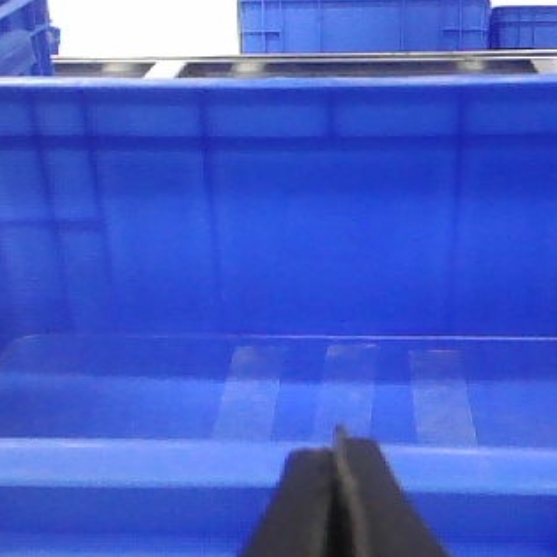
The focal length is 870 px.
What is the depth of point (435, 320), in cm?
52.2
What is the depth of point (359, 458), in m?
0.107
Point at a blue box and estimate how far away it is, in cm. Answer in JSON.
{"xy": [522, 27], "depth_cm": 179.0}
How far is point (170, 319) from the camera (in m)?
0.530
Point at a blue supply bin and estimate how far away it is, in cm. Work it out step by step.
Position in the image: (365, 16)
Edges: (240, 19), (489, 13)
Apparent size = √((489 − 240)² + (19 − 13)²) = 249 px
Real size ≈ 42.1 cm
Depth = focal length × real size / apparent size = 870 × 42.1 / 249 = 147.1 cm
